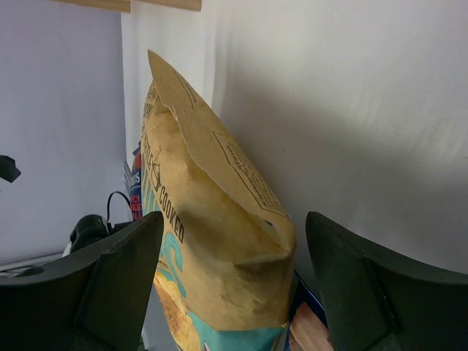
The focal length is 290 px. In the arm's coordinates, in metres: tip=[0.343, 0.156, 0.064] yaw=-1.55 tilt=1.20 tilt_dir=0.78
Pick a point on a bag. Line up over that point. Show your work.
Bag: pixel (223, 277)
Spot straight below the gripper: (233, 215)
Offset right in the picture ≈ 0.020 m, ignoring height (the point only appears left of the landing spot because of the viewpoint)
Offset up in the picture ≈ -0.021 m
Picture right, in the arm's axes = (cos(yaw), sin(yaw)) = (cos(-1.55), sin(-1.55)) = (0.021, -1.000)
Picture up, in the arm's axes = (-sin(yaw), cos(yaw)) = (1.000, 0.021)
Move = offset right * picture right + offset up * picture up = 0.020 * (0.021, -1.000) + (-0.021) * (1.000, 0.021) = (-0.021, -0.020) m
Goal = tip + move = (0.343, 0.156) + (-0.021, -0.020) = (0.322, 0.136) m
Length of the move = sqrt((-0.021)^2 + (-0.020)^2) = 0.029 m
Lined up already (within 0.02 m)? 0.029 >= 0.02, so no
